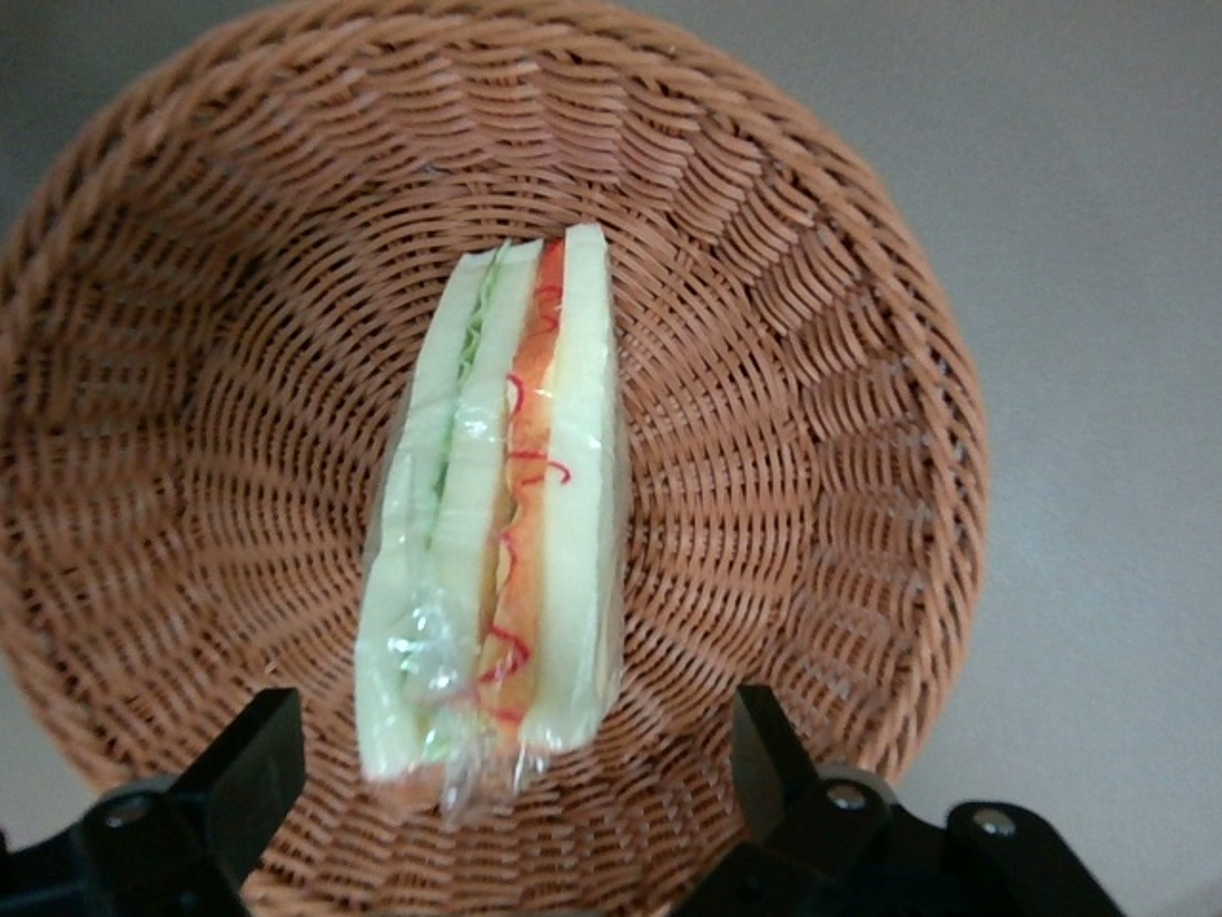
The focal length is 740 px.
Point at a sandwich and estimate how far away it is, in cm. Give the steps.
Pixel: (503, 507)
Edges: (374, 519), (620, 526)
Span in pixels = √((620 − 374)² + (526 − 519)²) = 246 px
Actual span ≈ 5.5 cm
Distance from the camera = focal length × actual span ÷ span in pixels = 740 × 5.5 ÷ 246 = 16.5 cm
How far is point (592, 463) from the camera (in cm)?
16.8
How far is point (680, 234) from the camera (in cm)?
23.2
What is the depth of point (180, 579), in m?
0.26
